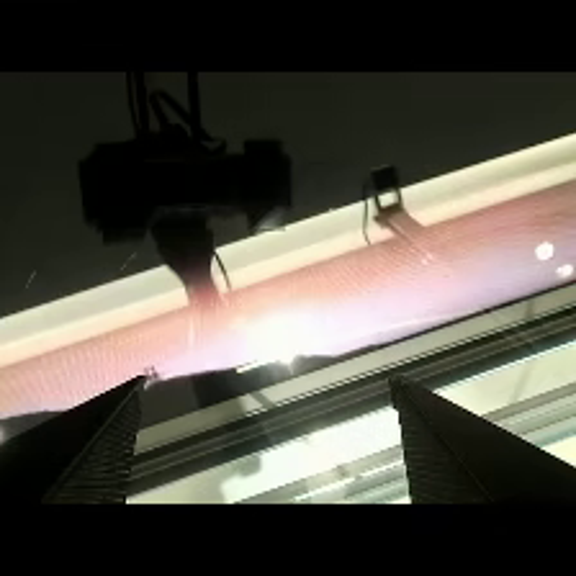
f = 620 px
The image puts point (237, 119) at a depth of 8.7 in.
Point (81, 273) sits 9.3 in from the camera.
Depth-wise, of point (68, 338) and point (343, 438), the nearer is point (68, 338).
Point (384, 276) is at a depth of 9.9 in.
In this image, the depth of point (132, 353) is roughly 9.9 in.
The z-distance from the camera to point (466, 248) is 9.9 in.
